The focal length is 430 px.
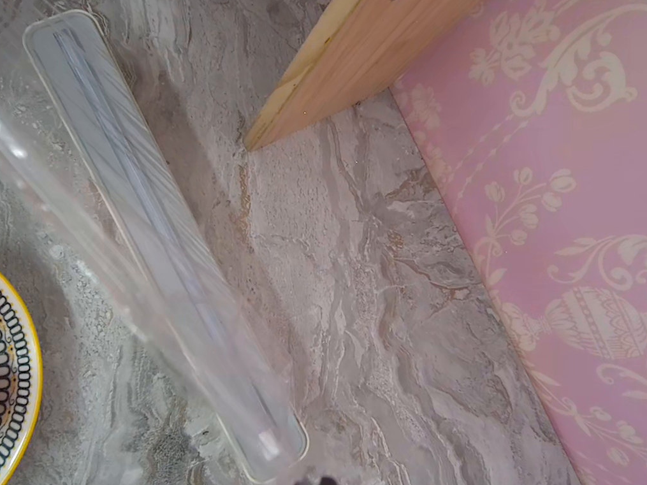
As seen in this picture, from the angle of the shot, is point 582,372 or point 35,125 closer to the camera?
point 35,125

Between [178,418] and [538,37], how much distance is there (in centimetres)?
44.1

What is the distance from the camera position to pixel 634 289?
414 mm

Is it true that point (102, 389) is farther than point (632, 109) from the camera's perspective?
No

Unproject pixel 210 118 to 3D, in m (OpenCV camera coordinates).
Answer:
(-0.111, -0.111, 0.418)

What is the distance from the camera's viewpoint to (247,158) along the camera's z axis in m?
0.43

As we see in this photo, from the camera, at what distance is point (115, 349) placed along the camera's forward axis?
34.2 cm

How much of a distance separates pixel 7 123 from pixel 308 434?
35.7 cm

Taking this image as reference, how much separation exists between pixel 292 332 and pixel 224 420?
9.9 centimetres

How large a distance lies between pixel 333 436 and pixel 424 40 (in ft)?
1.20

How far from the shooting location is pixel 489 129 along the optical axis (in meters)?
0.47

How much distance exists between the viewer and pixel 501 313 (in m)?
0.55

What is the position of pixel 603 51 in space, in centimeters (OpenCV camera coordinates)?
(22.6, -14.4, 36.2)

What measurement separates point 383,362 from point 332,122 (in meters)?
0.25

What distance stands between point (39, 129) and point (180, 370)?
0.718 feet

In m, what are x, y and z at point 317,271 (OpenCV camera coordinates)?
(-0.007, 0.028, 0.441)

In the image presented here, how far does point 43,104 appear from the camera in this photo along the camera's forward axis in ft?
1.15

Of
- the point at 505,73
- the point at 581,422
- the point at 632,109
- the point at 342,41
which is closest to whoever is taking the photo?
the point at 342,41

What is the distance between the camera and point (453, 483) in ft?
1.53

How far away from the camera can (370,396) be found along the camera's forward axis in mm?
441

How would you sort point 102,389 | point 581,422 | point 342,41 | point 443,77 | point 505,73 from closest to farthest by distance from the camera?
point 342,41 → point 102,389 → point 505,73 → point 443,77 → point 581,422

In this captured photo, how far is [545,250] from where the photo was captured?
470 millimetres

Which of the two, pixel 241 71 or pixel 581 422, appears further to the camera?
pixel 581 422
